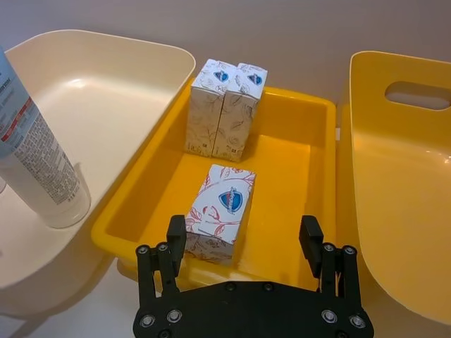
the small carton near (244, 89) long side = 4.4in
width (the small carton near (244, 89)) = 1.4in
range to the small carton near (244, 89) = 10.8in
